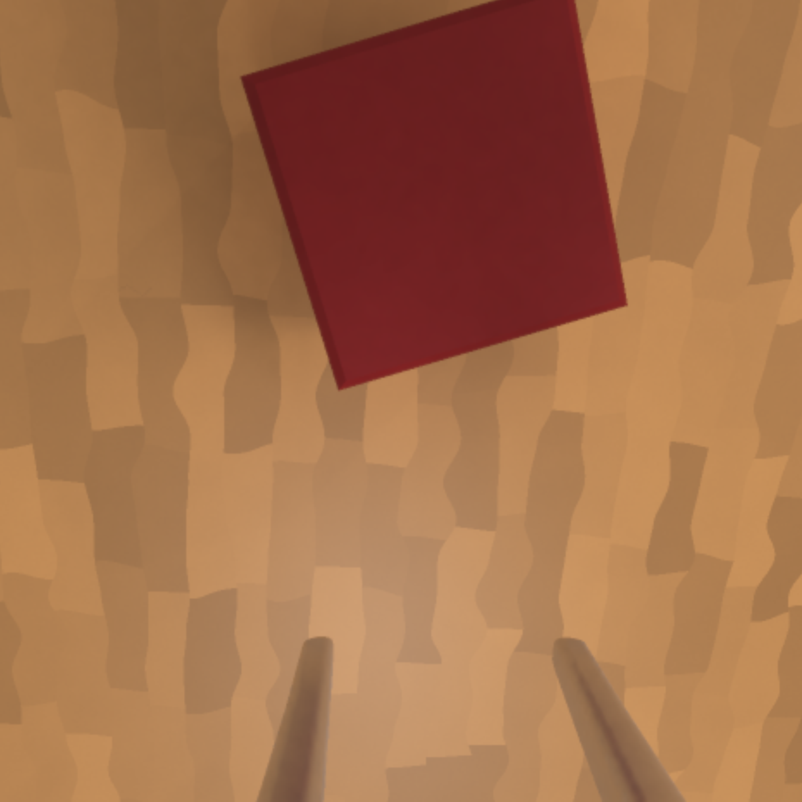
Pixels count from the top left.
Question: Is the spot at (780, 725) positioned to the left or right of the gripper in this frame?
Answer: Right.

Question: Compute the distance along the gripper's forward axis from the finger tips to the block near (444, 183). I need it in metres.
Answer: 0.006 metres.

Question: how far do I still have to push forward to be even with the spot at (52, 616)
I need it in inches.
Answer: 1.5 inches.

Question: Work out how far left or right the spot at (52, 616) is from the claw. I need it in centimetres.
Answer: Left: 7.1 centimetres.

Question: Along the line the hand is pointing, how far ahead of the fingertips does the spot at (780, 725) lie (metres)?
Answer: 0.050 metres.

